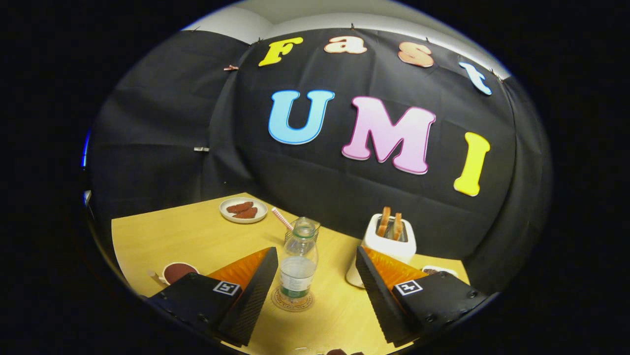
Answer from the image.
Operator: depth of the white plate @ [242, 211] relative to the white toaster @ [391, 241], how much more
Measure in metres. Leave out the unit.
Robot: 0.31
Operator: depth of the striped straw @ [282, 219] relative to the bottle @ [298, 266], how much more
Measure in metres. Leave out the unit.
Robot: 0.25
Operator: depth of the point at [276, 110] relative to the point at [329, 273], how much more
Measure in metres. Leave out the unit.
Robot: 0.37
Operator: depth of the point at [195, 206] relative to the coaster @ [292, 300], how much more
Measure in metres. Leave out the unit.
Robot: 0.34
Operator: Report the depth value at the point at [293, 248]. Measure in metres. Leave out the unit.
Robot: 0.20
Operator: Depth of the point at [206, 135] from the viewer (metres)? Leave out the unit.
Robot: 0.91
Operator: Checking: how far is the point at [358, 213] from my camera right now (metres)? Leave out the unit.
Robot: 0.64
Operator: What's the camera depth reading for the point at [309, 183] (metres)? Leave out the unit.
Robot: 0.71
